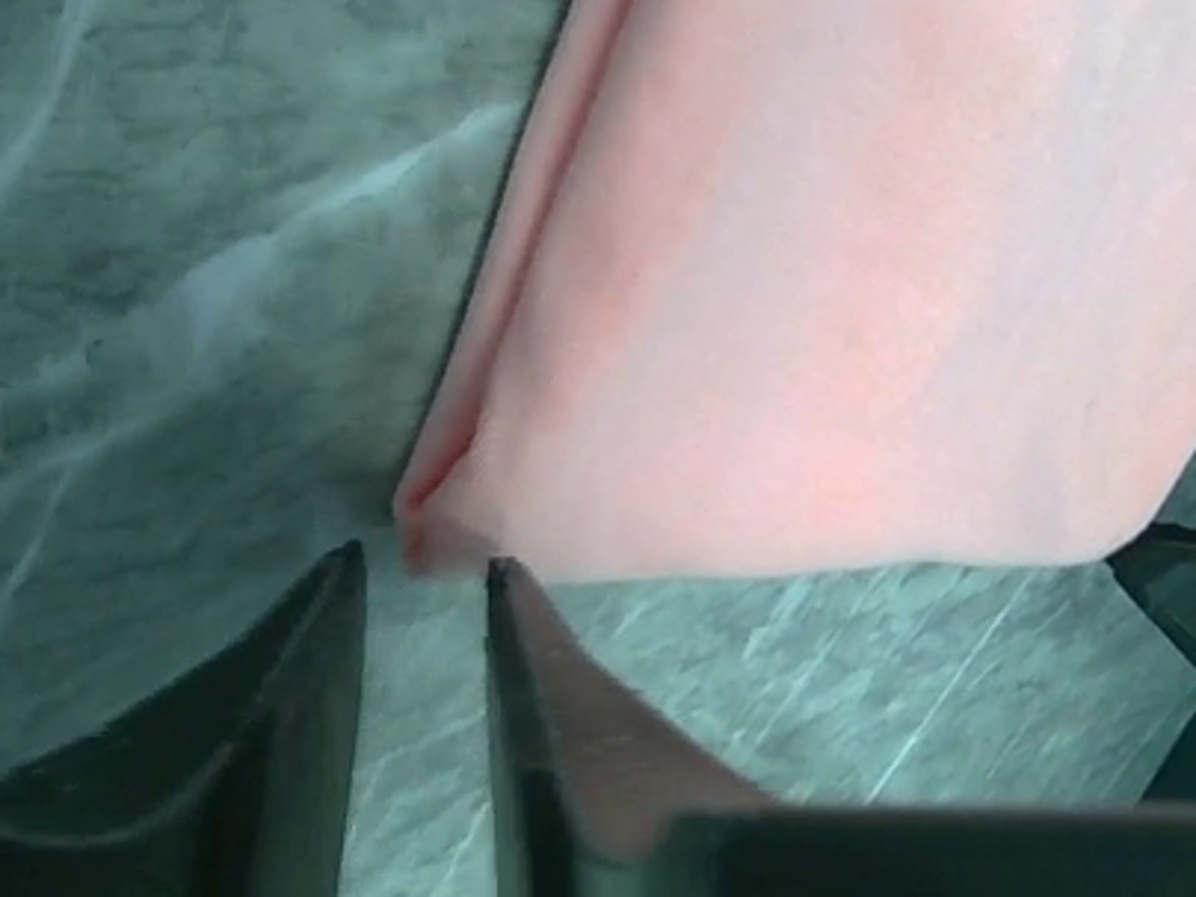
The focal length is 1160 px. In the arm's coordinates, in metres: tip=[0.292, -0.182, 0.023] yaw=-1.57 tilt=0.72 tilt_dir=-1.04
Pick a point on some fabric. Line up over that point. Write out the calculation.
Fabric: at (990, 42)
Spot straight below the gripper: (387, 549)
Gap right in the picture ≈ 0.092 m
Gap up in the picture ≈ 0.057 m
Picture right, in the arm's axes = (cos(yaw), sin(yaw)) = (cos(-1.57), sin(-1.57)) = (0.001, -1.000)
Picture up, in the arm's axes = (-sin(yaw), cos(yaw)) = (1.000, 0.001)
Move = gap right · picture right + gap up · picture up = 0.092 · (0.001, -1.000) + 0.057 · (1.000, 0.001) = (0.057, -0.092) m
Goal = tip + move = (0.292, -0.182) + (0.057, -0.092) = (0.349, -0.274) m
Length of the move = √(0.057² + (-0.092)²) = 0.108 m
Lined up already (within 0.02 m)? 0.108 ≥ 0.02, so no
